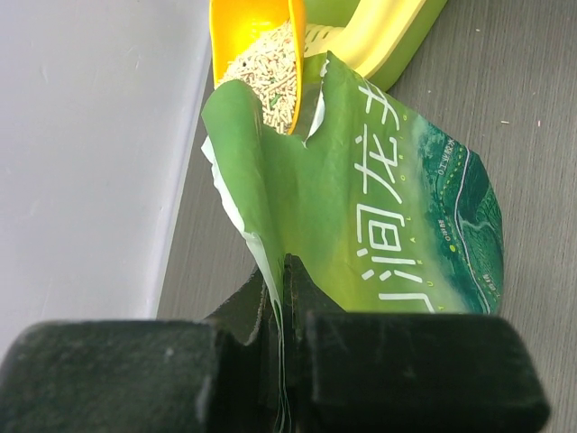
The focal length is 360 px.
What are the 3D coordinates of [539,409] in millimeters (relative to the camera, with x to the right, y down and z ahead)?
(21, 16, 29)

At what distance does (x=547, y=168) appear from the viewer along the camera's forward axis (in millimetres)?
308

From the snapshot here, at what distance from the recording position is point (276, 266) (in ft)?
0.373

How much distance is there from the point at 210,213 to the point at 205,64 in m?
0.267

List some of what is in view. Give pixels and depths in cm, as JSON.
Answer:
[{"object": "orange scoop", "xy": [242, 32], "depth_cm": 21.9}]

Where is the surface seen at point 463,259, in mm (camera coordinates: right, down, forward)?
(110, 26, 222)

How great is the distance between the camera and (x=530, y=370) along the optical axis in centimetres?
3.2

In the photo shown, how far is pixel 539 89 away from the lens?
0.320 meters

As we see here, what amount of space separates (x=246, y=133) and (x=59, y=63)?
466 mm

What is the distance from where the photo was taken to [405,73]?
395 millimetres

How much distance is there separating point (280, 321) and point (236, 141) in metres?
0.066

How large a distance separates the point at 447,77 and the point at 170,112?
1.412ft

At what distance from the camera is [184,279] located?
554mm

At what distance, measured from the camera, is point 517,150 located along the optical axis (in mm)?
323

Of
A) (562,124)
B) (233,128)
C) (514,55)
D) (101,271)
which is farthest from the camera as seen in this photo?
(101,271)

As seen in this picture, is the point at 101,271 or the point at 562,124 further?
the point at 101,271

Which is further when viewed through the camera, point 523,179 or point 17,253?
point 17,253

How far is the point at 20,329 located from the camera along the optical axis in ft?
1.517
